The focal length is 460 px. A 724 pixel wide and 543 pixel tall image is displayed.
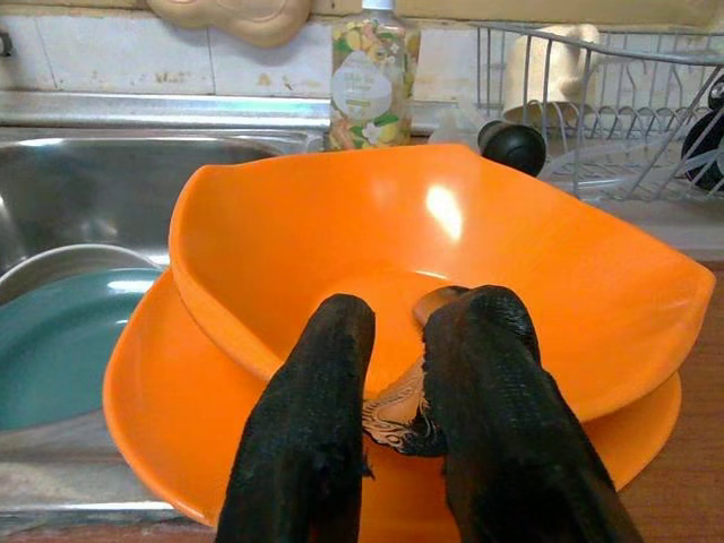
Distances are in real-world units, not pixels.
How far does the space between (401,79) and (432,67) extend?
140mm

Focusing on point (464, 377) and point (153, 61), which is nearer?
point (464, 377)

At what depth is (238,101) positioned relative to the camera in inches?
21.04

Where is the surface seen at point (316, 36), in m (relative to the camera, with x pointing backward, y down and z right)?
(-0.515, -0.262, -0.051)

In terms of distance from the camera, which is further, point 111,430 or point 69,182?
point 69,182

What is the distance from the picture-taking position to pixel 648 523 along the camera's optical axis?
0.154 m

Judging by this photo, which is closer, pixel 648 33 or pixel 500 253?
pixel 500 253

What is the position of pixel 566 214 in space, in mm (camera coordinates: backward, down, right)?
(-222, -26, 100)

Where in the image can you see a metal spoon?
[436,304]

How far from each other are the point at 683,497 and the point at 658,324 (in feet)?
0.213

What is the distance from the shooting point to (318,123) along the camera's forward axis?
51.7 centimetres

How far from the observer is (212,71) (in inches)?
20.91

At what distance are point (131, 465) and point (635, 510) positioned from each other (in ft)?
0.544

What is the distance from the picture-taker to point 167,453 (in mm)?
143

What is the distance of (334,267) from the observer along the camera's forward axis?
0.241 m

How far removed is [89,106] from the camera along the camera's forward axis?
1.715ft

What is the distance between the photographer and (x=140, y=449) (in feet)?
0.456

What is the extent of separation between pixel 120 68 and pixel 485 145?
1.436ft
